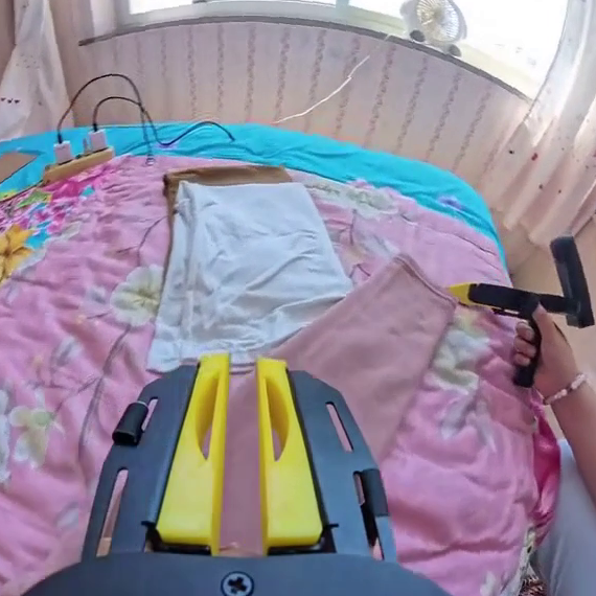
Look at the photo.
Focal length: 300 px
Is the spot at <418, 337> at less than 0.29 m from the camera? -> no
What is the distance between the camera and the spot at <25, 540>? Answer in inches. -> 5.4 in
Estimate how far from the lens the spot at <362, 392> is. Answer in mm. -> 310 mm
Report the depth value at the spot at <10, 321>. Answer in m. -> 0.297 m
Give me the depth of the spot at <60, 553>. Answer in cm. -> 14.4 cm
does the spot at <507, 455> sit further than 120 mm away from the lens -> yes
